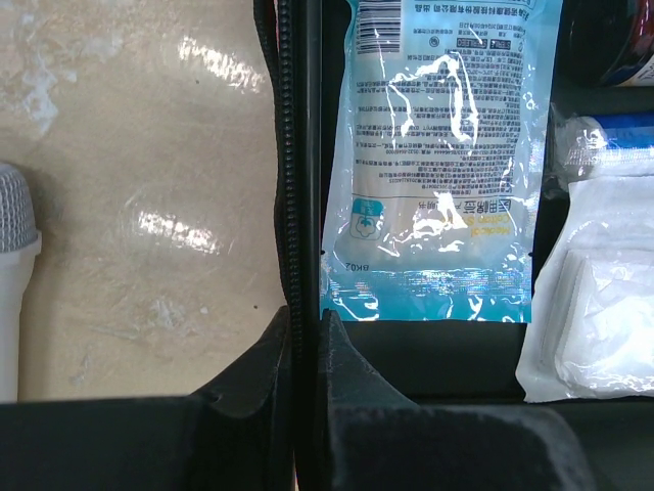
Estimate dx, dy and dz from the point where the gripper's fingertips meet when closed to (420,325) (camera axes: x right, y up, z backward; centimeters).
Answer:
(4.8, -1.1, -3.6)

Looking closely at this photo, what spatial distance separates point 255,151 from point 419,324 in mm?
109

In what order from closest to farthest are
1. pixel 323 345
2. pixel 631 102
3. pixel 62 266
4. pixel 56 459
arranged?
pixel 56 459
pixel 323 345
pixel 631 102
pixel 62 266

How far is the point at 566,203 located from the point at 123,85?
0.640ft

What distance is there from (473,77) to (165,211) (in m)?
0.144

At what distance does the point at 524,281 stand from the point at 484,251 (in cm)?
2.4

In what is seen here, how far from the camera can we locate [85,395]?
201mm

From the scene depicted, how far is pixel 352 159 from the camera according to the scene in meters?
0.161

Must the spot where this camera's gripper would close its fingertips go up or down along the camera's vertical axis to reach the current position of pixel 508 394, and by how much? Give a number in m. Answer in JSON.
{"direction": "down", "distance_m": 0.047}

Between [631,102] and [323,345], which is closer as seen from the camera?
[323,345]

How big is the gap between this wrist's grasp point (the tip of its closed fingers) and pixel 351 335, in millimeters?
41

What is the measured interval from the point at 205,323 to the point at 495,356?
0.466 ft

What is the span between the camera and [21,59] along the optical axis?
0.162 metres

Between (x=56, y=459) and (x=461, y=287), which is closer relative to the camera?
(x=56, y=459)

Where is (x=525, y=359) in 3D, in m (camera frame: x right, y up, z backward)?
(0.091, -0.052, -0.187)

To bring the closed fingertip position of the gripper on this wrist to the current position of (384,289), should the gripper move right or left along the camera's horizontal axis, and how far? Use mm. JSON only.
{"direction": "right", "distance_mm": 30}

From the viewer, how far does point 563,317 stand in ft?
0.557

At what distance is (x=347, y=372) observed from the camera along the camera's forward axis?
86mm

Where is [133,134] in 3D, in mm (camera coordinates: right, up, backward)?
(-88, 50, -174)

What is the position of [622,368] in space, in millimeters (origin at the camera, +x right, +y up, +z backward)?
(124, -52, -169)

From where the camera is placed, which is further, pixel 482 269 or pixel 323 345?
pixel 482 269

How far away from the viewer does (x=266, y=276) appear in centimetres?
19.6

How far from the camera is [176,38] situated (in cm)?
16.6

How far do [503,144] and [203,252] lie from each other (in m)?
0.141

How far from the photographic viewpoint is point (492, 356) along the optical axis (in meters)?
0.189

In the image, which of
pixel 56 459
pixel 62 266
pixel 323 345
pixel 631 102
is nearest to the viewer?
pixel 56 459

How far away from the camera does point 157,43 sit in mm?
166
